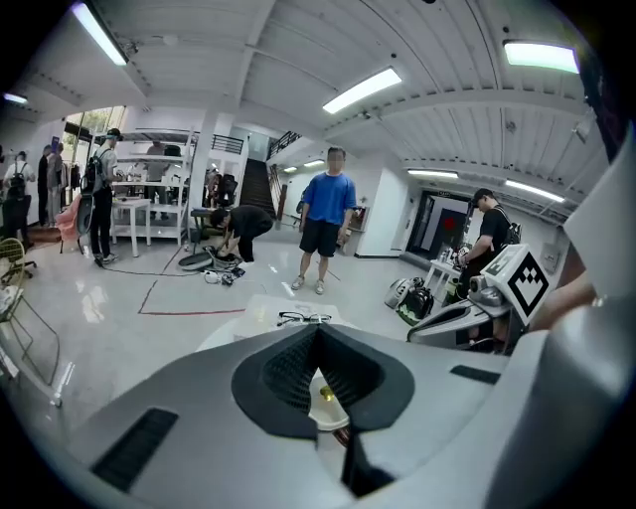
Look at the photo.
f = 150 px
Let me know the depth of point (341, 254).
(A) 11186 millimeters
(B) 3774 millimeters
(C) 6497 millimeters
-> B
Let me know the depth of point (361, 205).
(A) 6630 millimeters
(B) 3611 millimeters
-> B
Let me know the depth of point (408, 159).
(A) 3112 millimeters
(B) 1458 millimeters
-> A
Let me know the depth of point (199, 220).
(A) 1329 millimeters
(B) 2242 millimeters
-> B
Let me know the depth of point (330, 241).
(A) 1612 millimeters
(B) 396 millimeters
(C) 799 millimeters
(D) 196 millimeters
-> A
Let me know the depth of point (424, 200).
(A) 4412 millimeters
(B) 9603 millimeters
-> A
